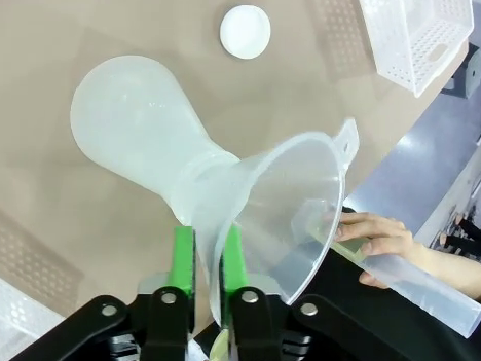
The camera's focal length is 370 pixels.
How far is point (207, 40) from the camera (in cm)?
34.5
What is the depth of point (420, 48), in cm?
47.4
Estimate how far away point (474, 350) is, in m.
0.34
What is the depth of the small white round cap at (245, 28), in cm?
37.0
